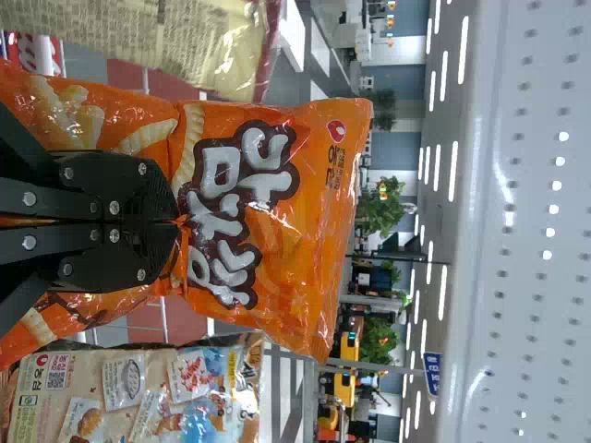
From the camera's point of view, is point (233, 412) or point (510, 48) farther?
point (233, 412)

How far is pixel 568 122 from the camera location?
232mm

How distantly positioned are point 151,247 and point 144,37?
158mm

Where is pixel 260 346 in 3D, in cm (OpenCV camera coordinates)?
(-3.6, 11.9, 33.8)

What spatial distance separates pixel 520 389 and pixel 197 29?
350 mm

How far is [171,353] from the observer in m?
0.30

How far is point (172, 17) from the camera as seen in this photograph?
0.773 feet

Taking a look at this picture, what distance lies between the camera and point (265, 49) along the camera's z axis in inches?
11.05

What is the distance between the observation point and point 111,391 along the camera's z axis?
282 mm

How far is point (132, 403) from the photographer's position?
28.4 cm

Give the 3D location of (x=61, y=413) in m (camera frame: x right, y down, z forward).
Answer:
(-0.180, 0.148, 0.272)

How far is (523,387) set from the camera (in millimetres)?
270

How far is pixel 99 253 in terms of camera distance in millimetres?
129

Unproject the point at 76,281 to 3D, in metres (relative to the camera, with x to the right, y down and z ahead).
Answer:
(-0.074, 0.021, 0.120)

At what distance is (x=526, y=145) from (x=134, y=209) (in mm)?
241

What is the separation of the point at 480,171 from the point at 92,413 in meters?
0.34

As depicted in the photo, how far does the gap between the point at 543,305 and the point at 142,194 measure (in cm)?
27.0

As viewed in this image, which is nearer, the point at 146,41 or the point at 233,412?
the point at 146,41

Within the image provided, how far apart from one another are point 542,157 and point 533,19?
8.6 cm

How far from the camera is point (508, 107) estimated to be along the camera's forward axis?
0.24m
